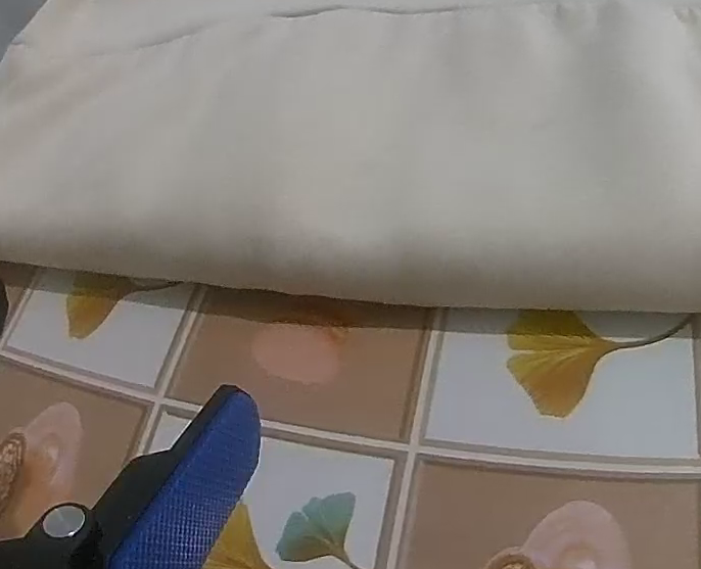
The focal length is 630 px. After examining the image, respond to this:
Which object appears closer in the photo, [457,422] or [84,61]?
[457,422]

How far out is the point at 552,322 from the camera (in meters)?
0.22

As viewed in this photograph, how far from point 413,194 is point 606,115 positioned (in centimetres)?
8.4

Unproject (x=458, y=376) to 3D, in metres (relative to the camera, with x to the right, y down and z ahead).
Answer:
(0.037, 0.033, 0.219)

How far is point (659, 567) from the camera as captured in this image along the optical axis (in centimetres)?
16.2

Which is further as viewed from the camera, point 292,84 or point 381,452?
point 292,84

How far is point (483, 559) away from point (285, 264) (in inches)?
4.77

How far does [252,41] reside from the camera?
0.951 ft

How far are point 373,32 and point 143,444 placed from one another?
205 millimetres

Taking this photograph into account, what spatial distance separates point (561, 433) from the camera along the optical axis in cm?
19.8

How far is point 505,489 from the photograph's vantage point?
7.51 inches

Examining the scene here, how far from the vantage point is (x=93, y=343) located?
0.26 metres

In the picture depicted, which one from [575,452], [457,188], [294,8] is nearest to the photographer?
[575,452]

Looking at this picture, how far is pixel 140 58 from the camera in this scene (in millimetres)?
319

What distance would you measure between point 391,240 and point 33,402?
17.1 centimetres

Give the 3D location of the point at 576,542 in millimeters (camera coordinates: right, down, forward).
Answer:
(65, 82, 174)

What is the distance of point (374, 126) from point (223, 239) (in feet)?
0.24

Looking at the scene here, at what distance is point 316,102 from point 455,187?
0.07 metres

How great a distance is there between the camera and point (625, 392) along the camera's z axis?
20.0 cm

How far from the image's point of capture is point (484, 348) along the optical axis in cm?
22.3

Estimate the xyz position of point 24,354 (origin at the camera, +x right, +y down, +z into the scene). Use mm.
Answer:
(-153, 35, 263)

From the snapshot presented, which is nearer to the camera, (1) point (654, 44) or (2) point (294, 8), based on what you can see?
(1) point (654, 44)

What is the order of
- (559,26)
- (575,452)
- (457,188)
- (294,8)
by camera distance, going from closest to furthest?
(575,452)
(457,188)
(559,26)
(294,8)
